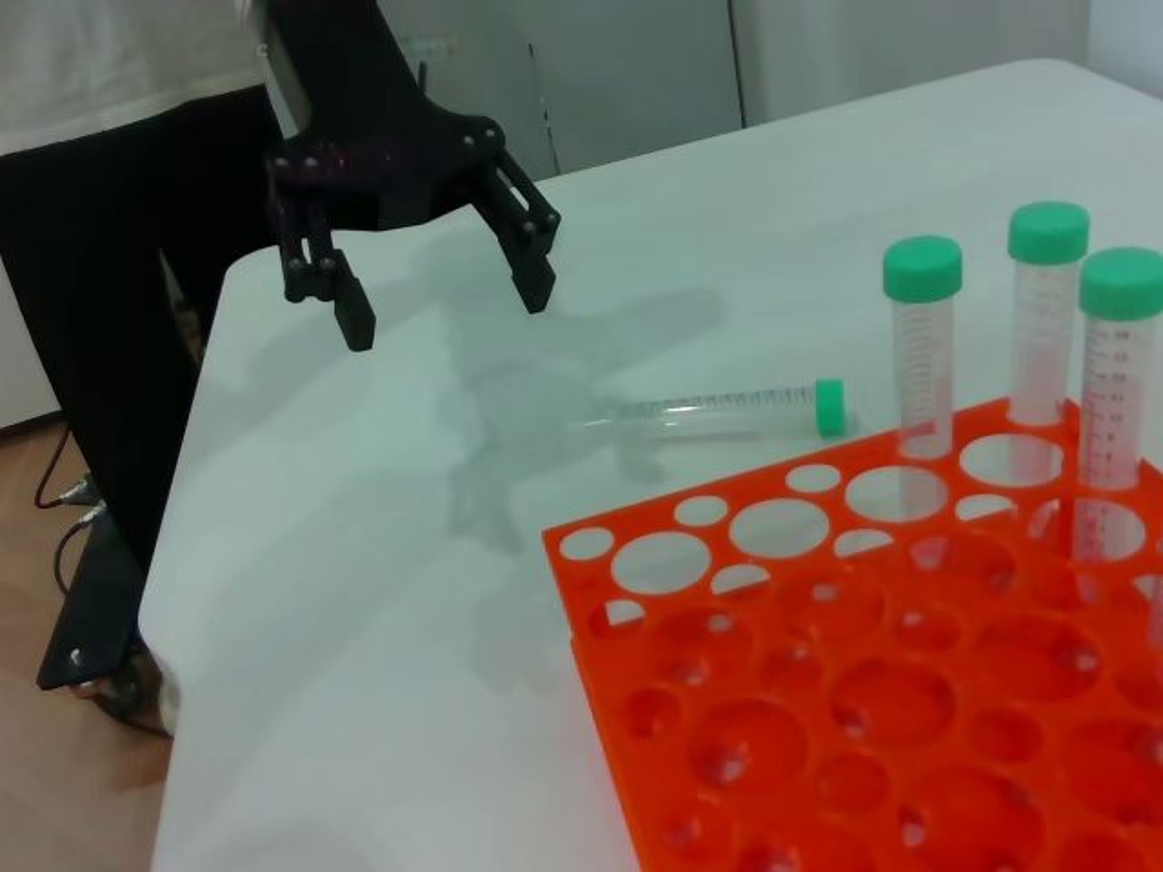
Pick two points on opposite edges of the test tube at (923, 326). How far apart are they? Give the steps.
Real size ≈ 6.6 cm
Edge pixels: (923, 237), (923, 458)
Size in the image = 458 − 237 = 221 px
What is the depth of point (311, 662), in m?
0.40
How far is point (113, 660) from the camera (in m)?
1.61
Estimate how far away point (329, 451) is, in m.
0.52
